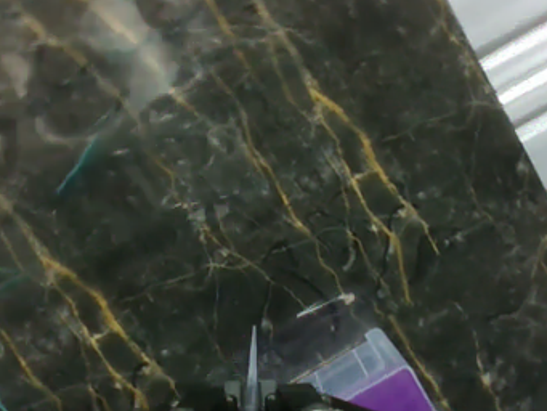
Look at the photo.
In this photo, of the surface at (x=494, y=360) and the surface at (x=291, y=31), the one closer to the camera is the surface at (x=291, y=31).
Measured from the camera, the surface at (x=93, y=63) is 317 mm away.
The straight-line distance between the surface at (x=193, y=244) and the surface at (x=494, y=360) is 169 mm.
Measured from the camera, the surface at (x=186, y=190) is 336 mm away.
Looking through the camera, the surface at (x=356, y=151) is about 343 mm away.
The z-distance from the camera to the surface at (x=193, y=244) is 343 mm.
